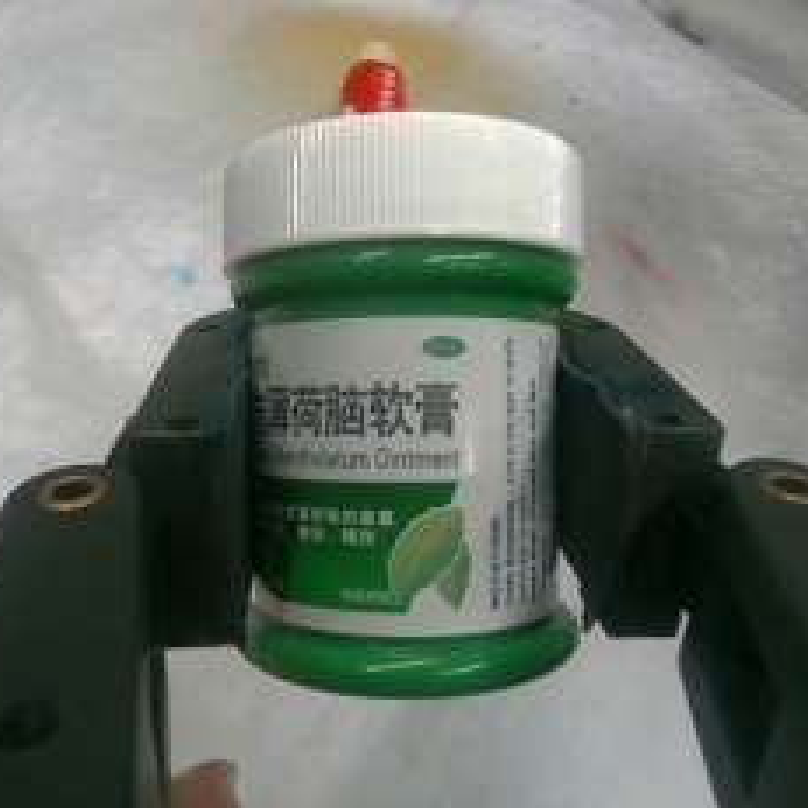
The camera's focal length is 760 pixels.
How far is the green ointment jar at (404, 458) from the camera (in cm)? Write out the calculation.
Actual span ≈ 6.0 cm
Endpoints: (404, 113), (404, 694)
Span in pixels = 694 - 113 = 581 px
Distance = focal length × actual span / span in pixels = 760 × 6.0 / 581 = 7.8 cm
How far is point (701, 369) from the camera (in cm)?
23.0
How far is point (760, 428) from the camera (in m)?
0.221
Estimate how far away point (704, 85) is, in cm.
31.9
